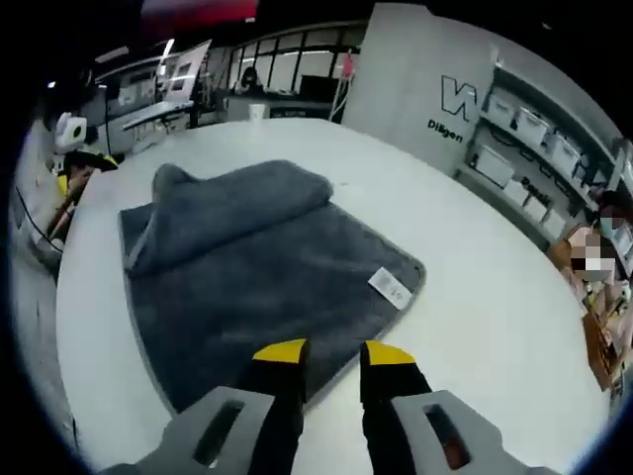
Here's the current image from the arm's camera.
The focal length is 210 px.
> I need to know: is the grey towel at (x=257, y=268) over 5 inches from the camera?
yes
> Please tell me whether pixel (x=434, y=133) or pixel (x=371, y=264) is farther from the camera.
pixel (x=434, y=133)
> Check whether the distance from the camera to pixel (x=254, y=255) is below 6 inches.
no
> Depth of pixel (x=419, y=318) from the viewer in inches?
8.9 inches
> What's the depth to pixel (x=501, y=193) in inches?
55.3 inches
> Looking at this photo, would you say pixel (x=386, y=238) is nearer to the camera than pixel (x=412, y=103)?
yes
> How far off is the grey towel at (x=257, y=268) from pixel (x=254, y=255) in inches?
0.8 inches
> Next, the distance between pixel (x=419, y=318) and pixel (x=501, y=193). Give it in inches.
78.3 inches
